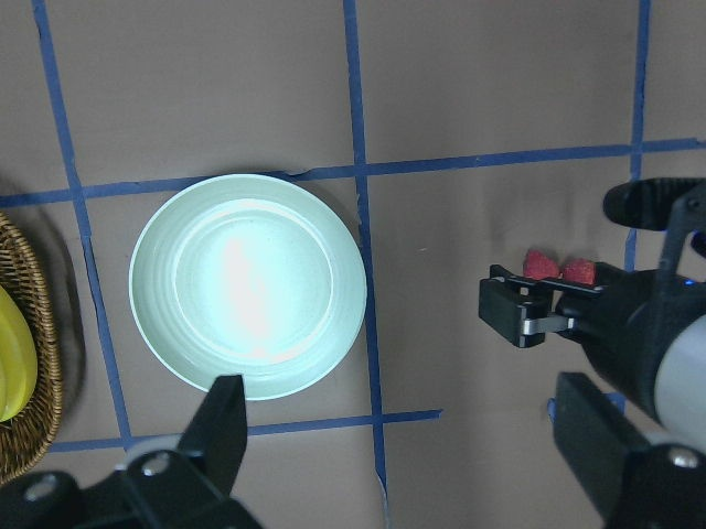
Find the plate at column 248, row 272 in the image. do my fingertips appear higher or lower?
lower
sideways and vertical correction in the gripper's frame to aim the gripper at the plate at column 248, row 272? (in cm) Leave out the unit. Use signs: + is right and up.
[-11.6, -3.0]
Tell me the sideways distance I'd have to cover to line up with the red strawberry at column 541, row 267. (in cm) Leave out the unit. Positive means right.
13.6
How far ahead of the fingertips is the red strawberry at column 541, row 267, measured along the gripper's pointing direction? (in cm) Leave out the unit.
28.8
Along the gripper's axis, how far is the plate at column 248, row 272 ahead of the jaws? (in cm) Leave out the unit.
28.6
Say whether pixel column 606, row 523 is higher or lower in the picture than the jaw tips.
lower
